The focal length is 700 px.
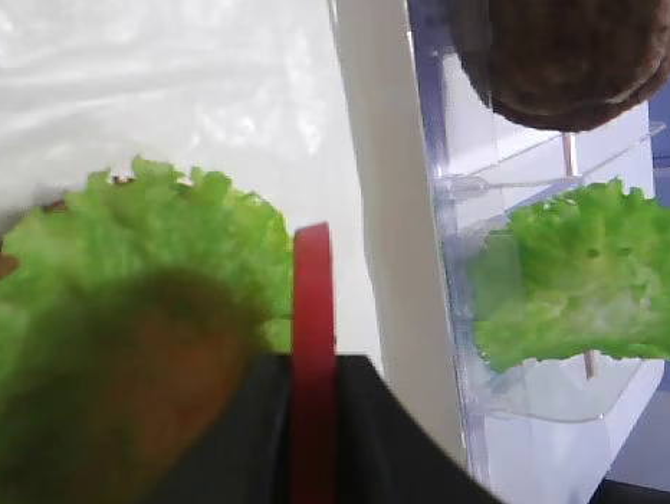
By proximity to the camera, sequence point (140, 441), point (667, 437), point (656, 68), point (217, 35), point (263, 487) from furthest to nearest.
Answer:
1. point (667, 437)
2. point (656, 68)
3. point (217, 35)
4. point (140, 441)
5. point (263, 487)

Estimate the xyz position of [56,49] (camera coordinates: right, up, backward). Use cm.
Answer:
(-6.5, 4.7, -16.2)

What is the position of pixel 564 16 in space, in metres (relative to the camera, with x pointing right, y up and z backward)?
(0.083, 0.085, -0.260)

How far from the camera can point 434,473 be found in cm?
8.0

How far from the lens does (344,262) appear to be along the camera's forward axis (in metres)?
0.250

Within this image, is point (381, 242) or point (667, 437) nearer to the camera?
point (381, 242)

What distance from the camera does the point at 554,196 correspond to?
0.307 metres

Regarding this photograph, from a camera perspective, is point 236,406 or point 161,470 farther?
point 161,470

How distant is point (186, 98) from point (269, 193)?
0.041m

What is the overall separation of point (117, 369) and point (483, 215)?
8.13 inches

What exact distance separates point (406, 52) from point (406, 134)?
2.8 centimetres

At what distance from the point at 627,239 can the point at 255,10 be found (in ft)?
0.594

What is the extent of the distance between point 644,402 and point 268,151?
47.8cm

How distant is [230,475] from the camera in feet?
0.260

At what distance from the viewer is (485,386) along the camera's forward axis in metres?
0.340

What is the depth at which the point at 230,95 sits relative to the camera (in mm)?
206

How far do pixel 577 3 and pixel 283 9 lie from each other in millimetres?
107

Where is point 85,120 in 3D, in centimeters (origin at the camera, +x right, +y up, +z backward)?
(-6.0, 3.2, -16.8)

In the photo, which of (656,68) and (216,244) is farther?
(656,68)

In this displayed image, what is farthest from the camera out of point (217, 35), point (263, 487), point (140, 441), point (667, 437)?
point (667, 437)

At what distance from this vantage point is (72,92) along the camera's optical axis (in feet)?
0.541

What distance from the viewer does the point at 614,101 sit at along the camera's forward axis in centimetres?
26.2

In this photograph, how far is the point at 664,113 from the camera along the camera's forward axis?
3.235 ft
